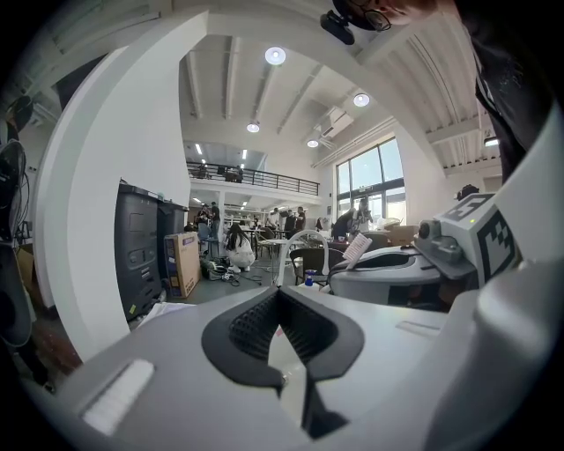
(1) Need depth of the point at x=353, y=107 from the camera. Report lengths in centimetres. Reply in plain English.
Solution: The range from the camera to the point at x=353, y=107 is 378.2 cm.
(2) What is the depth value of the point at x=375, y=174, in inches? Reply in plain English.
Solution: From the lens, the point at x=375, y=174 is about 183.7 in away.
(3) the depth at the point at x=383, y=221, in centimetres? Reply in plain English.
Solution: Seen from the camera, the point at x=383, y=221 lies at a depth of 338.4 cm.
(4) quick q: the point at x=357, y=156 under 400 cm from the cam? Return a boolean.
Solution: false
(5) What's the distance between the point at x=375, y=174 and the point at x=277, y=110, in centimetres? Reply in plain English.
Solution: The estimated distance from the point at x=277, y=110 to the point at x=375, y=174 is 528.1 cm.
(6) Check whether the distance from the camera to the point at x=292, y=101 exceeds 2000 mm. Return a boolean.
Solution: true
